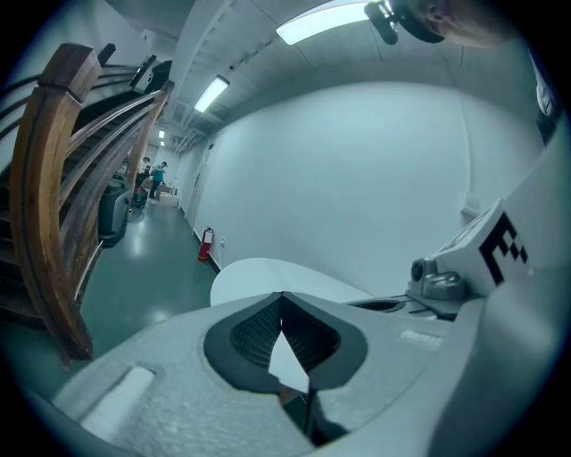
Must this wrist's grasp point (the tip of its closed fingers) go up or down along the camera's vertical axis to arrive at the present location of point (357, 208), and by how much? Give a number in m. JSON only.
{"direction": "up", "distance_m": 0.157}

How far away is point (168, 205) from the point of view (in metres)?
3.48

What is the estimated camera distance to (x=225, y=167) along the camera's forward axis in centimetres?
182.4

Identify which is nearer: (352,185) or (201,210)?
(352,185)

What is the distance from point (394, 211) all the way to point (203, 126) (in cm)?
447.9

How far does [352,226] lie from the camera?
2.249 ft

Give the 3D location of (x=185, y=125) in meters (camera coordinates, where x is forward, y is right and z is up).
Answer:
(2.685, -2.755, 2.824)

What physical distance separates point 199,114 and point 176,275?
313.2cm

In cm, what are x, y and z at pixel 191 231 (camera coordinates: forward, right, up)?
(246.2, -192.7, -8.8)

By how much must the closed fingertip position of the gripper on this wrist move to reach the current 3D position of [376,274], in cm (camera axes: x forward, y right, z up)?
(46.6, 45.0, -18.1)

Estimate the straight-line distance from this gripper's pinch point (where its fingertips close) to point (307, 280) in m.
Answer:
0.47

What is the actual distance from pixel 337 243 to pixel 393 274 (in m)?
0.33

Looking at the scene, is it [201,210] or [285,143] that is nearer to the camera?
[285,143]

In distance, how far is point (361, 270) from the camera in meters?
0.62

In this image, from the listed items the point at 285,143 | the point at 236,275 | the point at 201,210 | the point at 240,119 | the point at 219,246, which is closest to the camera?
the point at 236,275

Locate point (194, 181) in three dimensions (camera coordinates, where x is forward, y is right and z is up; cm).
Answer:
(296.2, -230.7, 116.5)

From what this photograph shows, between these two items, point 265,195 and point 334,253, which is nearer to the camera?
point 334,253

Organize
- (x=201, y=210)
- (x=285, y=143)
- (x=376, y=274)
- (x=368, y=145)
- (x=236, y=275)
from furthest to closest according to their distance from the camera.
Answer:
(x=201, y=210) → (x=285, y=143) → (x=368, y=145) → (x=376, y=274) → (x=236, y=275)

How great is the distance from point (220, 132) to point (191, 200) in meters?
1.69

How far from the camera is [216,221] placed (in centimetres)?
173.1

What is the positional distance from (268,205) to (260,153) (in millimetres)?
647

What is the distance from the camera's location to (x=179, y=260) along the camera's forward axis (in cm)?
148.5

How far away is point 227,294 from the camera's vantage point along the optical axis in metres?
0.30

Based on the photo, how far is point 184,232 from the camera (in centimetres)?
228.5

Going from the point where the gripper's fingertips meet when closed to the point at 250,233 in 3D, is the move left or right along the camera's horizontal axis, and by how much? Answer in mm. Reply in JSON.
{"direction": "left", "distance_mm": 329}

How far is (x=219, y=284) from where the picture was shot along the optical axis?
32.4 centimetres

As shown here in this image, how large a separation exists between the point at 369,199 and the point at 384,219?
0.423 ft
